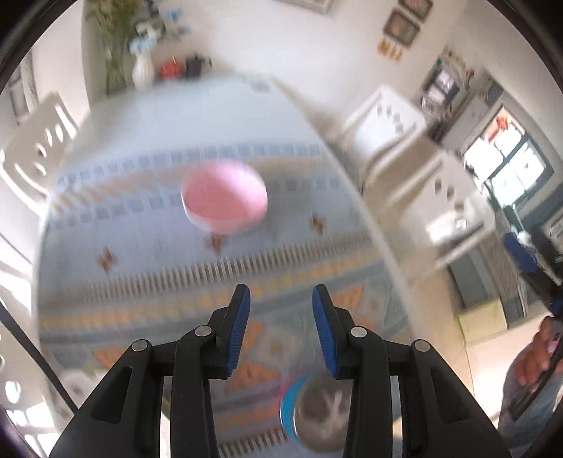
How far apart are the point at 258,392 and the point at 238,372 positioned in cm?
4.2

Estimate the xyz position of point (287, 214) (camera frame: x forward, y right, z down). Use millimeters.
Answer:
(421, 15, -40)

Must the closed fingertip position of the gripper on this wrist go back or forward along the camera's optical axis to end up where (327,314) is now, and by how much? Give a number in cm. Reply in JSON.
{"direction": "back", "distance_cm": 4.4}

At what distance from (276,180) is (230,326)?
1.345ft

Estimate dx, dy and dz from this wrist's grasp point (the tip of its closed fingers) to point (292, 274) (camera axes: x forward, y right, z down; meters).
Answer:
(0.229, 0.023, 0.032)

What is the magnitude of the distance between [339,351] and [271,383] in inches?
10.30

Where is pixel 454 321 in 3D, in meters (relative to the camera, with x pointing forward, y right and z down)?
(1.291, 1.494, 0.737)

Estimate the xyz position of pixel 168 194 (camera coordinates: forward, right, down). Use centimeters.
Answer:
(37.1, -21.3, -7.8)

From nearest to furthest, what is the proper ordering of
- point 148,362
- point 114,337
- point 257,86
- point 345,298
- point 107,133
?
1. point 148,362
2. point 114,337
3. point 345,298
4. point 107,133
5. point 257,86

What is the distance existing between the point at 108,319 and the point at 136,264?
10.3cm

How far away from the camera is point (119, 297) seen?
25.6cm

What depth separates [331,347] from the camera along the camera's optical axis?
0.071 meters

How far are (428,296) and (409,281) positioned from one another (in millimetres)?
813

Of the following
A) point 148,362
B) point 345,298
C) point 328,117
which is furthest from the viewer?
point 328,117

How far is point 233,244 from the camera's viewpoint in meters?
0.358

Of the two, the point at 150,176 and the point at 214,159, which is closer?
the point at 150,176

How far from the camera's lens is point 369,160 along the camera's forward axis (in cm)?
103.4

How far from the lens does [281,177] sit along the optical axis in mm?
470

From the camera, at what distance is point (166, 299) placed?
28.2 cm

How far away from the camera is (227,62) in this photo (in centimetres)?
70.2

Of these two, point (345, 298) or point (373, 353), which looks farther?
point (345, 298)

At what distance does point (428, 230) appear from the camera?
2.377 feet

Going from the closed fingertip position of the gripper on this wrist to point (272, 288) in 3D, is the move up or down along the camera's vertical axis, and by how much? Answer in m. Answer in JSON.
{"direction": "down", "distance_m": 0.049}

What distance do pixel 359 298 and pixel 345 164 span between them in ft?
2.998

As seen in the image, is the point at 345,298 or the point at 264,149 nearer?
the point at 345,298

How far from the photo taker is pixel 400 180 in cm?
209.9

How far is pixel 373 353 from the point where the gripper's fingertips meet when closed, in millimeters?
77
